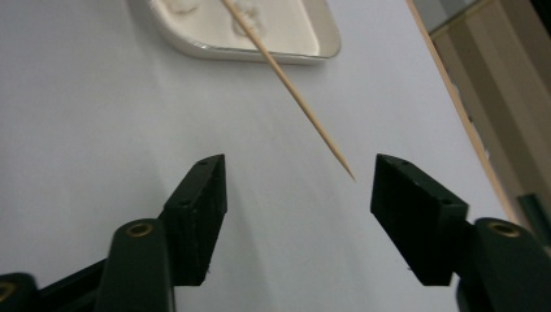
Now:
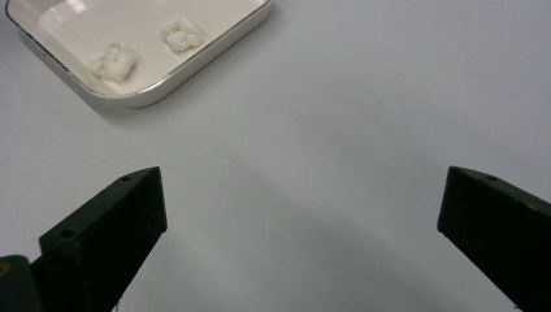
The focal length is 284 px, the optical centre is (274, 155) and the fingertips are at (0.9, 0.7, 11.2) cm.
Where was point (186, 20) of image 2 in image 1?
[264, 17]
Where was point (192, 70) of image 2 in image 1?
[237, 58]
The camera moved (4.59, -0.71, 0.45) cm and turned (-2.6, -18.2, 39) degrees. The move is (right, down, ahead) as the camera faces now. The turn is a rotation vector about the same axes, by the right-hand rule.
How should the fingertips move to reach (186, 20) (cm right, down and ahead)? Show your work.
In image 1: (264, 17)
Lens distortion: small
Corrected for the turn = (264, 17) rotated by (2.6, 18.2, -39) degrees = (258, 12)
Disparity in x = 258 - 186 = 72 px
Pixels from centre = 258 - 274 = -16 px
Depth = (focal length * move right - pixels from centre * move ahead) / disparity = (284 * 4.59 - (-16) * 0.45) / 72 = (1303.56 - (-7.2)) / 72 = 1310.76 / 72 = 18.2 cm
Right of the camera = (x - centre x) * depth / focal length = (186 - 274) * 18.2 / 284 = -5.6 cm
Down from the camera = (y - centre y) * depth / focal length = (20 - 155) * 18.2 / 284 = -8.7 cm
Offset = (right, down, depth) - fingertips = (-5.6, -8.7, 18.2) - (0.9, 0.7, 11.2) = (-6.5, -9.4, 7.0) cm
Is that point where the fingertips would close? no
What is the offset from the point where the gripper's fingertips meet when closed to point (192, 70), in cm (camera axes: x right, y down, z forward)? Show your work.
In image 1: (237, 58)
Lens distortion: small
Corrected for the turn = (237, 58) rotated by (2.6, 18.2, -39) degrees = (264, 62)
Disparity in x = 264 - 192 = 72 px
Pixels from centre = 264 - 274 = -10 px
Depth = (focal length * move right - pixels from centre * move ahead) / disparity = (284 * 4.59 - (-10) * 0.45) / 72 = (1303.56 - (-4.5)) / 72 = 1308.06 / 72 = 18.2 cm
Right of the camera = (x - centre x) * depth / focal length = (192 - 274) * 18.2 / 284 = -5.3 cm
Down from the camera = (y - centre y) * depth / focal length = (70 - 155) * 18.2 / 284 = -5.4 cm
Offset = (right, down, depth) - fingertips = (-5.3, -5.4, 18.2) - (0.9, 0.7, 11.2) = (-6.2, -6.1, 7.0) cm
Is that point where the fingertips would close? no
